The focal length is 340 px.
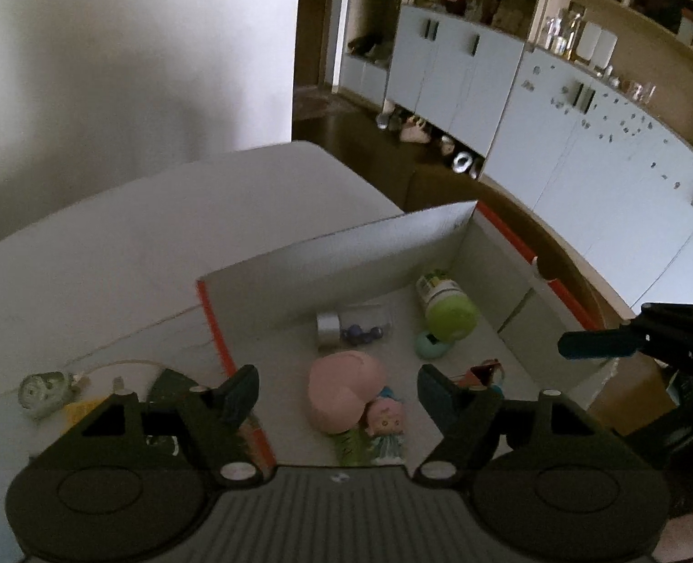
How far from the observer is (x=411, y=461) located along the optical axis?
24.4 centimetres

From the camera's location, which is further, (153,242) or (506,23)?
(506,23)

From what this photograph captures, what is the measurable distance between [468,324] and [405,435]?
0.358ft

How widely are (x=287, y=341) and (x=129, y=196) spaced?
33.0cm

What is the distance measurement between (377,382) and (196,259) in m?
0.238

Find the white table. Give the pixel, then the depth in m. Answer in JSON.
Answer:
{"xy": [160, 241], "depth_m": 0.362}

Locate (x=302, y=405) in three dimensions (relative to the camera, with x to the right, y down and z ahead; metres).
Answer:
(-0.036, 0.103, 0.268)

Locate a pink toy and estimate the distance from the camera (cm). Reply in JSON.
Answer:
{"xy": [342, 391], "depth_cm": 24.4}

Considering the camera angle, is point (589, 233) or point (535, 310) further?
point (589, 233)

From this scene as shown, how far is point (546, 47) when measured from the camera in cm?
110.4

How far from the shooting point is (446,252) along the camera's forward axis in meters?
0.346

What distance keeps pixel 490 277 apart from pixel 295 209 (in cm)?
24.4

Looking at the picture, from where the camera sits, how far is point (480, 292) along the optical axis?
346mm

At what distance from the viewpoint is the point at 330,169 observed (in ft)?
1.568

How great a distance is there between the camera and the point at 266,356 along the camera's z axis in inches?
11.54

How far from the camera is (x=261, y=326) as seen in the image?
11.69 inches

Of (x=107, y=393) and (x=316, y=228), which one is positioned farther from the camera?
(x=316, y=228)

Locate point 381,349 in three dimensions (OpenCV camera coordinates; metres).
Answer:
(0.032, 0.062, 0.308)

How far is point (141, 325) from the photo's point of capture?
0.967 feet
